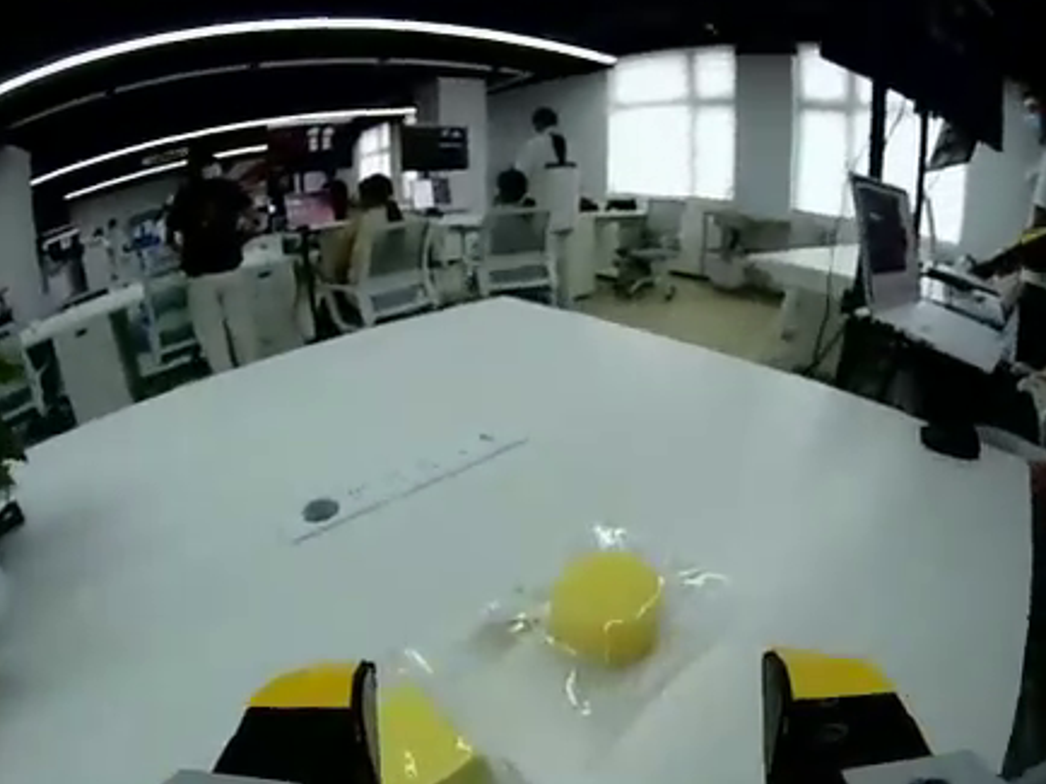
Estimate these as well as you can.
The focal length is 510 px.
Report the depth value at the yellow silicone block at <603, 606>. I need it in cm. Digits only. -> 31
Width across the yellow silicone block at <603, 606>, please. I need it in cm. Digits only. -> 7
